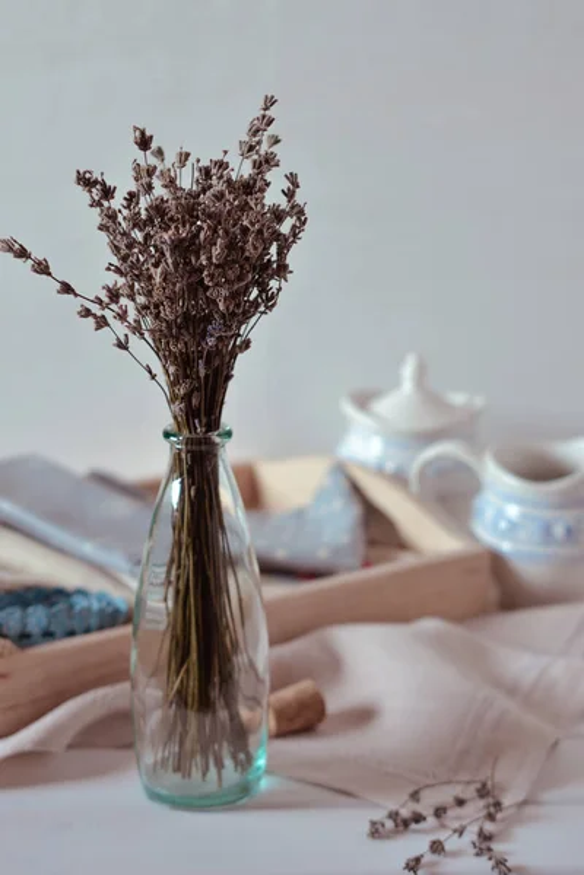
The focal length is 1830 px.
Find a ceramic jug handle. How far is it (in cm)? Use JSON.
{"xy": [443, 454], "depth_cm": 120.5}
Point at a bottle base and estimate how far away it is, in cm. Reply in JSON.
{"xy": [208, 798], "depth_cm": 91.0}
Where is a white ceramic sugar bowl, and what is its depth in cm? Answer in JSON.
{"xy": [405, 422], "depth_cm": 126.7}
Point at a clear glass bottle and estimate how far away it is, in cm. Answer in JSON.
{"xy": [199, 638], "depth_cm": 89.6}
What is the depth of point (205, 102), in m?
1.320
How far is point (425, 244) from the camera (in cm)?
142.5
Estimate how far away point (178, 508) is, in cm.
89.7
